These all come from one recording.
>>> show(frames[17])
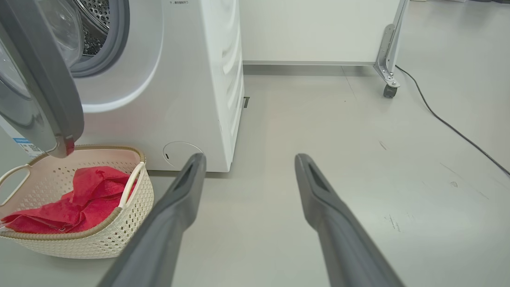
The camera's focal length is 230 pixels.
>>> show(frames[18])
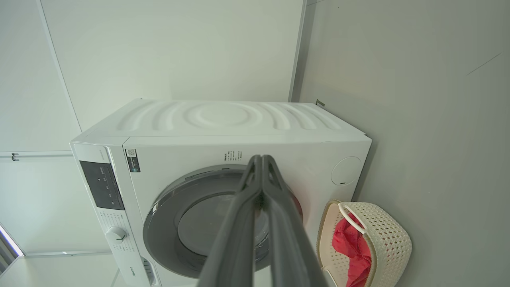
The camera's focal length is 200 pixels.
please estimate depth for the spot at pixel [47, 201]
Roughly 106.7 centimeters.
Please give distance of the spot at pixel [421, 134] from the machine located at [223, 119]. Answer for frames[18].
Roughly 52.2 centimeters.
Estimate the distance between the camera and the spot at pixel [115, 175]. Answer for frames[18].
Roughly 51.3 centimeters.
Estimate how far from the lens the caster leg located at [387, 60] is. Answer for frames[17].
Roughly 99.9 centimeters.
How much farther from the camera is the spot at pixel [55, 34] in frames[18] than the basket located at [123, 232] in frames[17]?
38.6 centimeters.
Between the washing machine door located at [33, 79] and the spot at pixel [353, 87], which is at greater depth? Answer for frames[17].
The spot at pixel [353, 87].
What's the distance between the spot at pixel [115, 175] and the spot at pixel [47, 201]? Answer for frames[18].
Roughly 101.6 centimeters.
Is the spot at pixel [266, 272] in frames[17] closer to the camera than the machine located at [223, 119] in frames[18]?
Yes.
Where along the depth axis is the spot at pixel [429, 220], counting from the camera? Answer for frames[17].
Roughly 51.9 centimeters.
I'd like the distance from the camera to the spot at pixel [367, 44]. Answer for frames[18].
Roughly 56.6 centimeters.
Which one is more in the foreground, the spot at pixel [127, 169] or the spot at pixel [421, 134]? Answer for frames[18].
The spot at pixel [421, 134].
